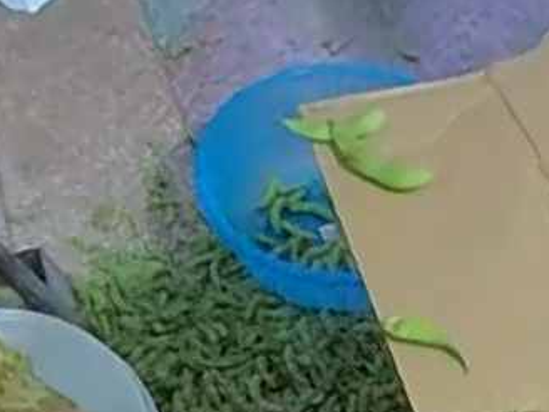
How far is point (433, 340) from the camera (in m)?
0.447
